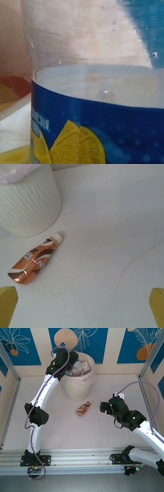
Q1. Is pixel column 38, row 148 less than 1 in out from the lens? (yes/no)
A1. No

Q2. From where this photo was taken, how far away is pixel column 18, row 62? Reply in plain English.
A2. The depth at pixel column 18, row 62 is 11.1 in.

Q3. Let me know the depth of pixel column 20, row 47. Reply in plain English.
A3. From where the picture was taken, pixel column 20, row 47 is about 10.5 in away.

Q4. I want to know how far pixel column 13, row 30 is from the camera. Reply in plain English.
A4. In this image, the depth of pixel column 13, row 30 is roughly 9.7 in.

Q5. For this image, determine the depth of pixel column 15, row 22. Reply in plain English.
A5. The depth of pixel column 15, row 22 is 9.4 in.

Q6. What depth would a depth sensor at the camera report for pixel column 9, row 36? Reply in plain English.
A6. The depth at pixel column 9, row 36 is 10.0 in.

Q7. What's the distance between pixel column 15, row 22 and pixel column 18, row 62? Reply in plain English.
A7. Pixel column 15, row 22 and pixel column 18, row 62 sit about 2.1 in from each other.

